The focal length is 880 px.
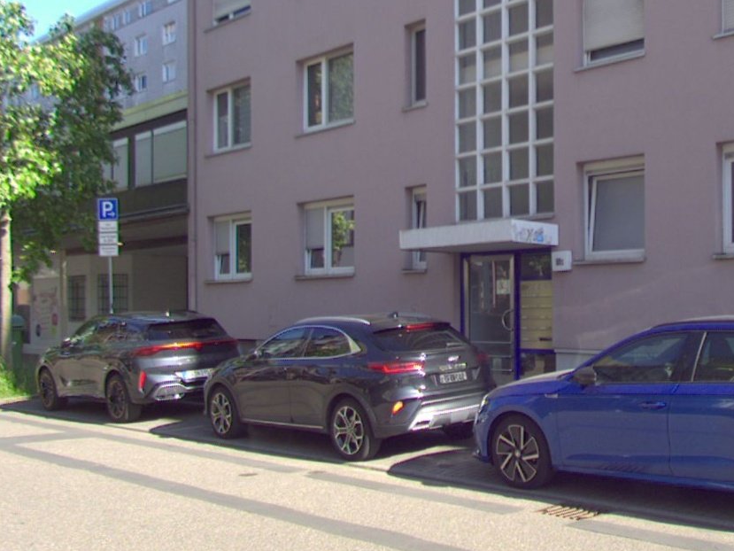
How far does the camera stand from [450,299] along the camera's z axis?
47.4ft

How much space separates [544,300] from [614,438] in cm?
657

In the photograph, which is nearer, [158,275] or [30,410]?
[30,410]

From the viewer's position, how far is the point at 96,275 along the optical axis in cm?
2985

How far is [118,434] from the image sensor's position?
1286cm

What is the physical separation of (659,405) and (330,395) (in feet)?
13.6

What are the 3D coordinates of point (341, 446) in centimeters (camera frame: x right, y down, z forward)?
(-25, 178, 959)

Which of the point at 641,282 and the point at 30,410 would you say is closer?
the point at 641,282

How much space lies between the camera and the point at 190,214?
20.6m

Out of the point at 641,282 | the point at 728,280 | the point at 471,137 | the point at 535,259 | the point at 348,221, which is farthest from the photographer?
the point at 348,221

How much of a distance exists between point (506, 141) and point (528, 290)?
230 centimetres

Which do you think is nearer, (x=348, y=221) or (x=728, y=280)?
(x=728, y=280)

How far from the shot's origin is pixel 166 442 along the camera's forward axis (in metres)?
11.7

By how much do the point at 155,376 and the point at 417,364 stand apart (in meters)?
5.35

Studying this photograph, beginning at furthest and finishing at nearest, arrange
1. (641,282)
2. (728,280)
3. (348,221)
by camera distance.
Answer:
(348,221) → (641,282) → (728,280)

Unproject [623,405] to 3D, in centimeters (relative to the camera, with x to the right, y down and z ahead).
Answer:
(202, 99, 672)

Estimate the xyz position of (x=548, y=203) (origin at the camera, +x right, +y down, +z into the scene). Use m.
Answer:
(2.78, -1.08, 13.29)

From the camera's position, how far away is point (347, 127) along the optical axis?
16.7 metres

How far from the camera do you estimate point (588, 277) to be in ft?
40.5

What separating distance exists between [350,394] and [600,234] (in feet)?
16.9

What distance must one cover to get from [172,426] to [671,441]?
8.46 m

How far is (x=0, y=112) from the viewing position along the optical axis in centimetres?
1984

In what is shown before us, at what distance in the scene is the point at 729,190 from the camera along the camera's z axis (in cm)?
1088
